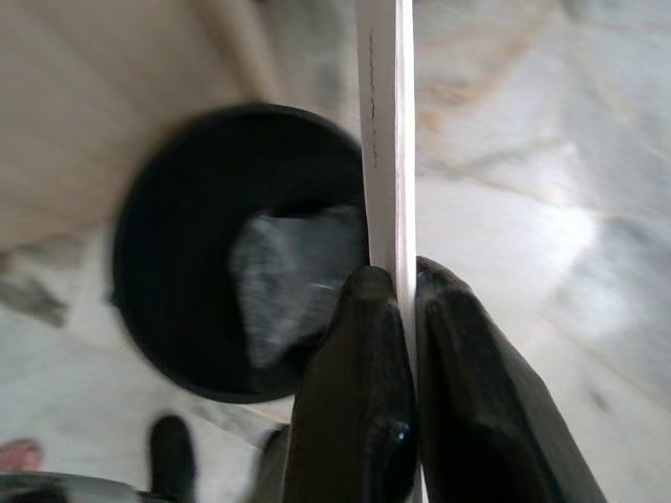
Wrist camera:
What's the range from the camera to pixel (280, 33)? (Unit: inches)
33.1 inches
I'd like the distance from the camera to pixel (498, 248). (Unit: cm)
69.1 centimetres
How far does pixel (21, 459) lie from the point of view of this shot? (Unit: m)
0.707 metres
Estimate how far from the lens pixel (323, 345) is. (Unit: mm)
71 millimetres
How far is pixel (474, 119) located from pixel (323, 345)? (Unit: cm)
73.3 centimetres
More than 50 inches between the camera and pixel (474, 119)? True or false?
False
